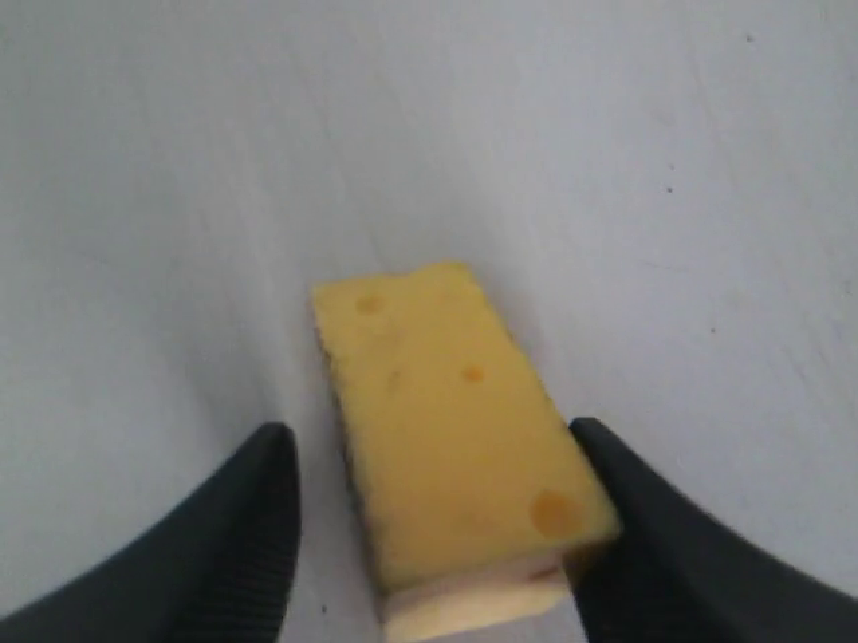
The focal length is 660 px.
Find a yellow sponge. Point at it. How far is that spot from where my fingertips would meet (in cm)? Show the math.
Where the fingertips would meet: at (423, 468), depth ≈ 12.0 cm
Yellow sponge: at (449, 430), depth ≈ 10.2 cm
Forward = object depth − fingertip depth = 10.2 − 12.0 = -1.8 cm
Right of the fingertips ≈ 0.4 cm
Down from the fingertips ≈ -1.1 cm
Straight-line distance = √(forward² + right² + down²) = √((-1.8)² + 0.4² + (-1.1)²) = 2.1 cm
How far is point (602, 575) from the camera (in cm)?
8.6
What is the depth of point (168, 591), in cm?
6.9
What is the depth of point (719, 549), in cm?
7.7
